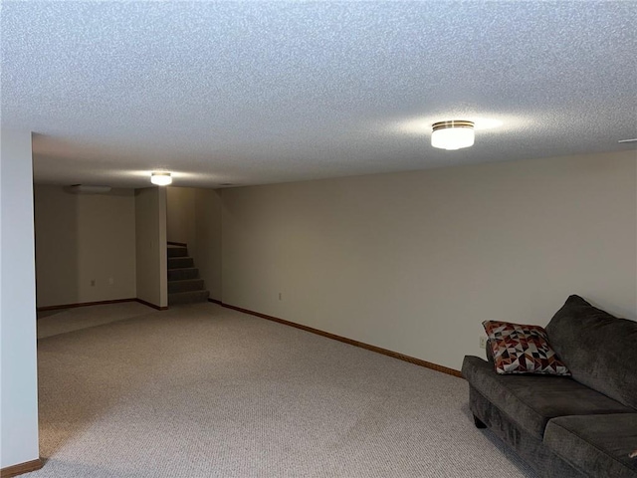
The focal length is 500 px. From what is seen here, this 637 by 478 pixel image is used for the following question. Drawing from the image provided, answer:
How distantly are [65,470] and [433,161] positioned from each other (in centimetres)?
368

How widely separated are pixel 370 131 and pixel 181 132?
1170mm

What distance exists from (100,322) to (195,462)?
16.1 feet

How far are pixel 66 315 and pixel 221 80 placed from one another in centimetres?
731

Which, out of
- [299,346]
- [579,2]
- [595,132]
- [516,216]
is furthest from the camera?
[299,346]

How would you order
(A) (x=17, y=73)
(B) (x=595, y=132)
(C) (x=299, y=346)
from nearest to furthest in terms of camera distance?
(A) (x=17, y=73) → (B) (x=595, y=132) → (C) (x=299, y=346)

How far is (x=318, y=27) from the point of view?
4.60 ft

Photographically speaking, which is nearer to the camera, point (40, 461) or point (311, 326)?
point (40, 461)

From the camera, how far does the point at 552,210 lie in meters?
4.24

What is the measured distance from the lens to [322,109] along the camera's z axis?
2443 millimetres

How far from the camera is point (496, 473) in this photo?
3098mm

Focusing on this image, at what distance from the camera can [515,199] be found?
14.8 ft

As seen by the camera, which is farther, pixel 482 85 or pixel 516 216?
pixel 516 216

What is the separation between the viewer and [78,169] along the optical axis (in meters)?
5.43

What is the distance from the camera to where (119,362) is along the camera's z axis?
17.7 feet

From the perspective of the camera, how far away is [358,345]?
20.1 ft

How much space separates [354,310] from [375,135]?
3369 mm

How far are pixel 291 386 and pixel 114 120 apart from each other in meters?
2.93

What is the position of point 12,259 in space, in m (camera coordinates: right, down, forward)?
(-1.86, 0.12, 3.03)

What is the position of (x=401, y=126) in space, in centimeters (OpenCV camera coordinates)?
(48, -65, 289)

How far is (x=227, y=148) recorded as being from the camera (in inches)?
148

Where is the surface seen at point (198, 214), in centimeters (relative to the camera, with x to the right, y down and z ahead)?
(-230, -47, 958)

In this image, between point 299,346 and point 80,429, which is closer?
point 80,429
